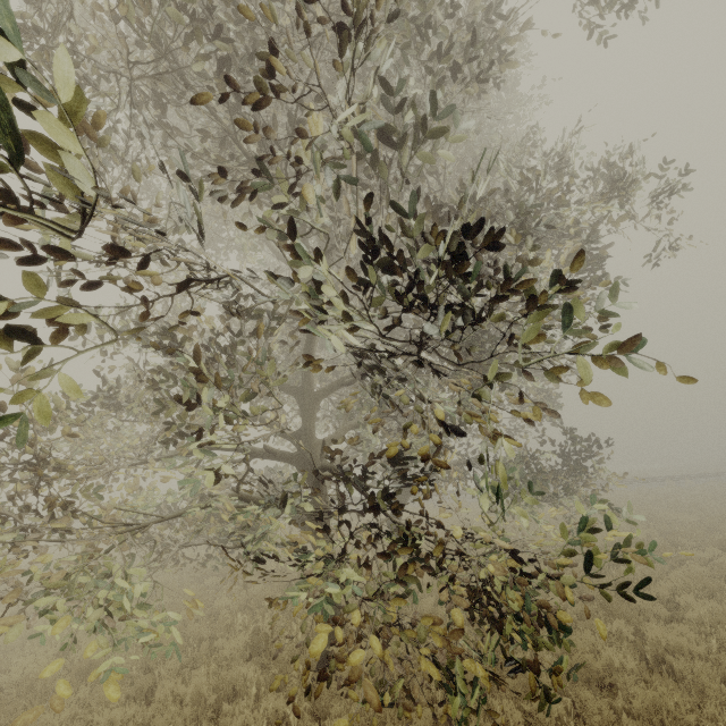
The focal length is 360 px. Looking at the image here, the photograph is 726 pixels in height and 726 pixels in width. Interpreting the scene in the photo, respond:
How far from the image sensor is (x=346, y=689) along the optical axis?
5375 mm

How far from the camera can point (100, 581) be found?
147 inches

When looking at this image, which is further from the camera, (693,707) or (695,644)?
(695,644)

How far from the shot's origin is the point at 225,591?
1018 centimetres

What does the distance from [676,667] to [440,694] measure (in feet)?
12.3

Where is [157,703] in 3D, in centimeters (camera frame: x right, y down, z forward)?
(-292, 483, 514)

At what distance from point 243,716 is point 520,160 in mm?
10743

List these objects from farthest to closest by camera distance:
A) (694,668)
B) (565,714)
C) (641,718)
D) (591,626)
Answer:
(591,626) > (694,668) > (565,714) > (641,718)

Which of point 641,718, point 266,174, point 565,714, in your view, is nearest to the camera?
point 266,174

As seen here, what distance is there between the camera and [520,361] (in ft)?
7.20

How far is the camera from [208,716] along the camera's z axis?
5281 millimetres

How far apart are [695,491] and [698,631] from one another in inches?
845

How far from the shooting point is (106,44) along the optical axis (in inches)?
161

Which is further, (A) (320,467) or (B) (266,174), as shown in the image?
(A) (320,467)

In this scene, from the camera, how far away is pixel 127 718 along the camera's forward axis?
5.08m

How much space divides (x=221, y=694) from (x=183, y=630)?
9.89ft

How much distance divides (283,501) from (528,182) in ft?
18.1

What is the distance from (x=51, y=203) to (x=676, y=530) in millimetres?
20522

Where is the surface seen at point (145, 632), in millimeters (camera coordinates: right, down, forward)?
(-1937, 2402, 3236)

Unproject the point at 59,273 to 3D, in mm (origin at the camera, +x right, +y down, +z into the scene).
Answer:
(-2586, -759, 3094)

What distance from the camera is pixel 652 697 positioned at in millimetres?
4969

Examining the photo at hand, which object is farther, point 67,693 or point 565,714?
point 565,714
